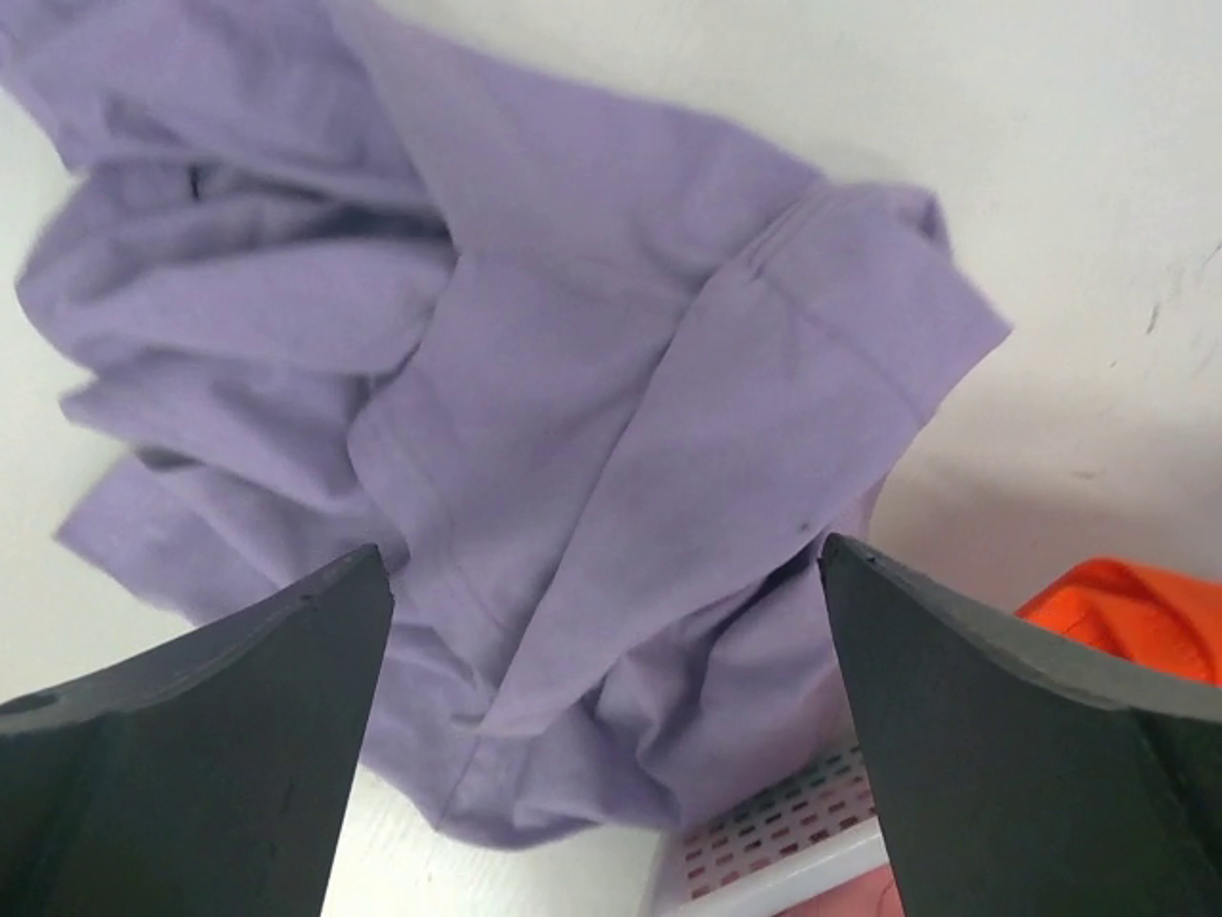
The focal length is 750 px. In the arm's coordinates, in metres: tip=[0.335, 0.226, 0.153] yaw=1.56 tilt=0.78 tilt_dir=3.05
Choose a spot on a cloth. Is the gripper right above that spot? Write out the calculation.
Cloth: pixel (531, 333)
Spot straight below the gripper: (578, 471)
Offset right in the image: about -0.018 m
Offset up in the image: about 0.054 m
Image right, in the arm's axes = (cos(yaw), sin(yaw)) = (cos(1.56), sin(1.56)) = (0.011, 1.000)
Image up, in the arm's axes = (-sin(yaw), cos(yaw)) = (-1.000, 0.011)
Move = offset right * image right + offset up * image up = -0.018 * (0.011, 1.000) + 0.054 * (-1.000, 0.011) = (-0.054, -0.017) m
New position = tip + move = (0.335, 0.226) + (-0.054, -0.017) = (0.281, 0.209) m
Distance to move = sqrt((-0.054)^2 + (-0.017)^2) = 0.057 m
Lined up (within 0.02 m)? 0.057 >= 0.02, so no
